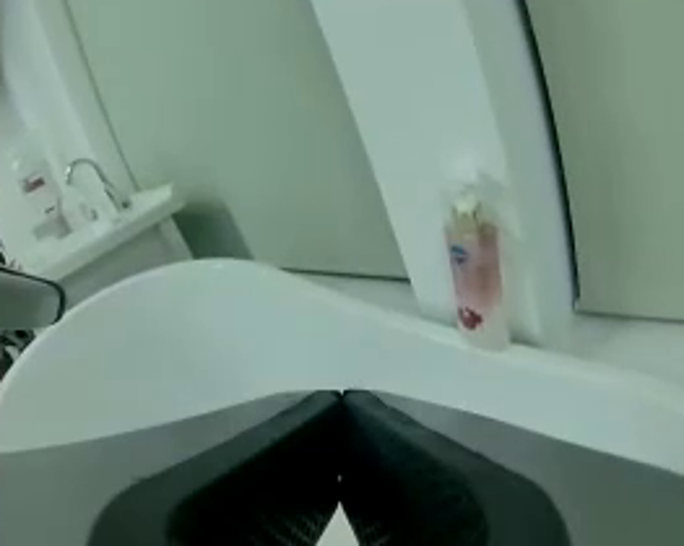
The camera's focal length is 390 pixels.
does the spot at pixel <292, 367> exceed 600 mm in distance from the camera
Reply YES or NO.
YES
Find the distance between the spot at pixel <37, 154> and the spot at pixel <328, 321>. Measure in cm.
About 301.9 cm.
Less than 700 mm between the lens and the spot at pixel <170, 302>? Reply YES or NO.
NO
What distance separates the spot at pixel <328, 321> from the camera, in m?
That's 0.780 m.
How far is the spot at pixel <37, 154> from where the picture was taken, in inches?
It's about 97.3 in away.
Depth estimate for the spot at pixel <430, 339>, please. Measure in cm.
It's about 61.6 cm away.
